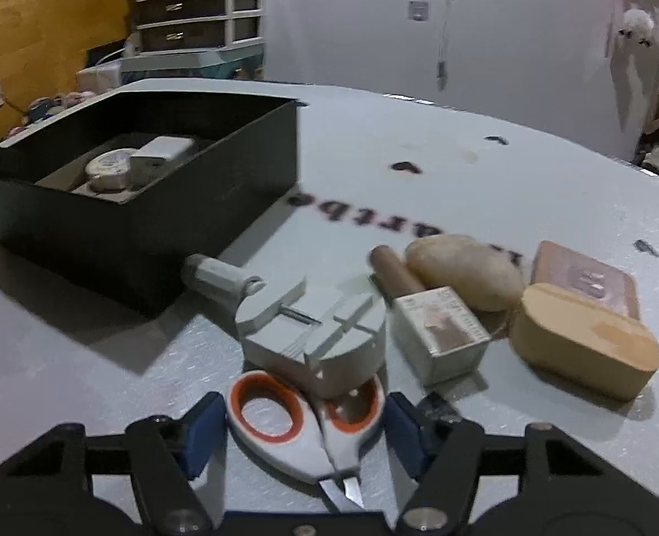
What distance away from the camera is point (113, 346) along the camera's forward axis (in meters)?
0.183

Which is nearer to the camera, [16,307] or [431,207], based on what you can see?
[16,307]

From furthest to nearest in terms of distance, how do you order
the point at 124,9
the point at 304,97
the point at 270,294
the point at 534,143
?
the point at 124,9 → the point at 304,97 → the point at 534,143 → the point at 270,294

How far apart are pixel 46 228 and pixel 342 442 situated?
19.9 centimetres

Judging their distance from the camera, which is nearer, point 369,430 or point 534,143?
point 369,430

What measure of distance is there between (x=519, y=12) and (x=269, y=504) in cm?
112.7

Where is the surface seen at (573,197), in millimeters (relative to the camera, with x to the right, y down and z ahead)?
(235, -71, 344)

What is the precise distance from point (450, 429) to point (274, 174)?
231 mm

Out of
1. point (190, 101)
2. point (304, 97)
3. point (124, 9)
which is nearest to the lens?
point (190, 101)

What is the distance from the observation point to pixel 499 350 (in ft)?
0.630

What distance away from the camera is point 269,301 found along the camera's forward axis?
173 mm

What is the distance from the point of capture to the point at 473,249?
208 mm

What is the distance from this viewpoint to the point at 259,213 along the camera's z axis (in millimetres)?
280

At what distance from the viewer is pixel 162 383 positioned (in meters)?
0.168

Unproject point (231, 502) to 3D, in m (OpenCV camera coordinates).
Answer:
(-0.035, 0.084, 0.128)

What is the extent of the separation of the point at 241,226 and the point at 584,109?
3.380ft

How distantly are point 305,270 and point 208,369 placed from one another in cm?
8.4

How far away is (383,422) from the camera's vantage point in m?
0.149

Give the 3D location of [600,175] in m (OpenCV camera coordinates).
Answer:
(0.320, -0.114, 0.403)

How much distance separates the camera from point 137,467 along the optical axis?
6.6cm

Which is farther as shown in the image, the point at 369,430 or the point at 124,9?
the point at 124,9

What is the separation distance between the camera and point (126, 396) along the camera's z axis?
16.1 centimetres

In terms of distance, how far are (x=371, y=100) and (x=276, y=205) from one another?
1.065ft
